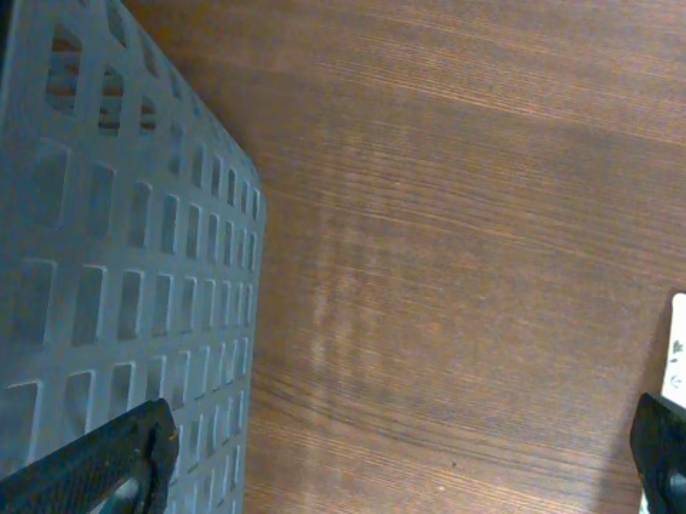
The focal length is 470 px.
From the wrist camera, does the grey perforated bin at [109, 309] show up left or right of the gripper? Left
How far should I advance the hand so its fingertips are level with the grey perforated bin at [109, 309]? About 7.2 cm
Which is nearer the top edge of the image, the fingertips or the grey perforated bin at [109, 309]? The grey perforated bin at [109, 309]
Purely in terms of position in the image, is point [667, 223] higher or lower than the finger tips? Higher
